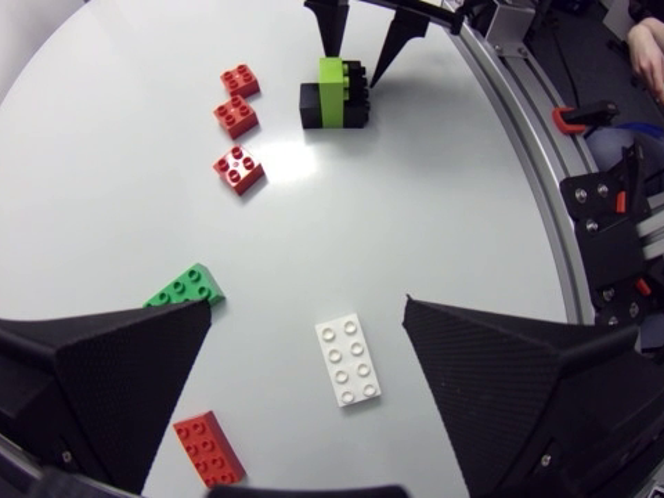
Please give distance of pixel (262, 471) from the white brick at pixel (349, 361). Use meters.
0.123m
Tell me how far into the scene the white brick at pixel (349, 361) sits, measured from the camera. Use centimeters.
21.1cm
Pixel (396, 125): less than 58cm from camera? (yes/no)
Yes
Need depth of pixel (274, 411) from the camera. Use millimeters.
219mm
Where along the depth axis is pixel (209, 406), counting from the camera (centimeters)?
21.9cm
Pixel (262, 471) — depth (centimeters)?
20.6cm
